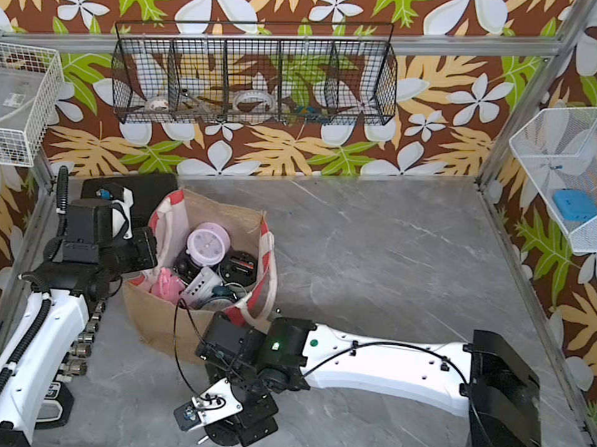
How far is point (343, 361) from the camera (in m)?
0.516
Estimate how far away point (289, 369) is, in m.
0.544
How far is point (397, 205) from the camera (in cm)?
118.4
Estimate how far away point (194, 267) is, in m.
0.960
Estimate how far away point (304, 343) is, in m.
0.546
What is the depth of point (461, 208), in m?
1.174
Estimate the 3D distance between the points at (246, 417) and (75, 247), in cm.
34.7
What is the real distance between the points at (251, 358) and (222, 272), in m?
0.344
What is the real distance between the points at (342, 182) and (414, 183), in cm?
20.0
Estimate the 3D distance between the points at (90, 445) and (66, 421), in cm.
6.4
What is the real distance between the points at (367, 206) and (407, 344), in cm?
72.1
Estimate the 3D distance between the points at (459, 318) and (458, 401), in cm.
58.7
